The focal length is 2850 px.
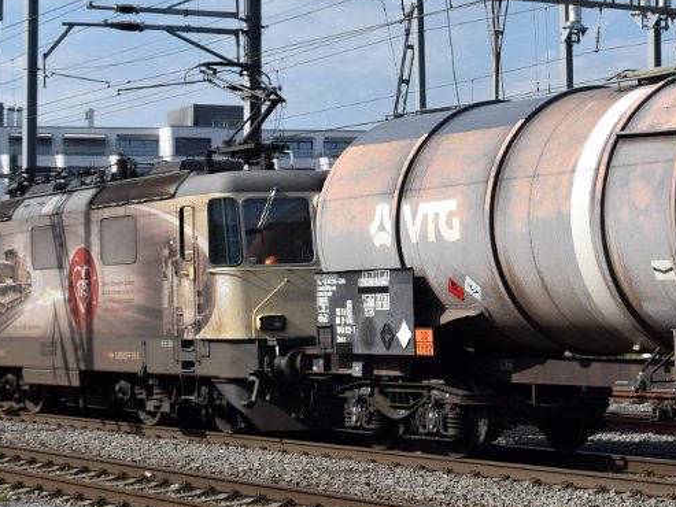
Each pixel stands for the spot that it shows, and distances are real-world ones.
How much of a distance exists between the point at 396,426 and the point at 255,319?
293cm

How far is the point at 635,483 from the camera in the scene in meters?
25.4

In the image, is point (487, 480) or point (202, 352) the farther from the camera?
point (202, 352)

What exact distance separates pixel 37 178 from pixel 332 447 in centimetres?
1605

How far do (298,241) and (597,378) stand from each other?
31.9 ft

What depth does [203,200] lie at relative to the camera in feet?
116

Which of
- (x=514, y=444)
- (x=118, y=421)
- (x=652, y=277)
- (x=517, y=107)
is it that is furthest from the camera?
(x=118, y=421)

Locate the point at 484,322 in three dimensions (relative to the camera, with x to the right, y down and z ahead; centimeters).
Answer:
(144, 68, 2809)

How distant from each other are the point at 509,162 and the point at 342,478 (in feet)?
12.7

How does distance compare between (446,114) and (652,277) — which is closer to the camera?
(652,277)

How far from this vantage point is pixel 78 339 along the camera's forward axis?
41.1 meters

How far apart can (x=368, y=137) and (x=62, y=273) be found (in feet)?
35.4

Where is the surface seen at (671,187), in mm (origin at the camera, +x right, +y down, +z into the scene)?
(2752, -549, 23557)

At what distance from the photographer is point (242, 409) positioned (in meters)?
34.8

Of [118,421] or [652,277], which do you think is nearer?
[652,277]

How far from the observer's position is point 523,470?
90.5 ft

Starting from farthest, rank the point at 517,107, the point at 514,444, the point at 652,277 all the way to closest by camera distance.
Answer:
the point at 514,444 > the point at 517,107 > the point at 652,277

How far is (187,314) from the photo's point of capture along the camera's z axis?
35.8 metres

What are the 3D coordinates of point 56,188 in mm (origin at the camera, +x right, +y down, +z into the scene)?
(-4302, -997, 43701)

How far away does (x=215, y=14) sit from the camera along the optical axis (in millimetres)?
50169

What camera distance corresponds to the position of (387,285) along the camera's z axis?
29.4 meters

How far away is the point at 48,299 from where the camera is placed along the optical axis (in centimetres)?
4257

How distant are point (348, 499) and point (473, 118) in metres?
6.31
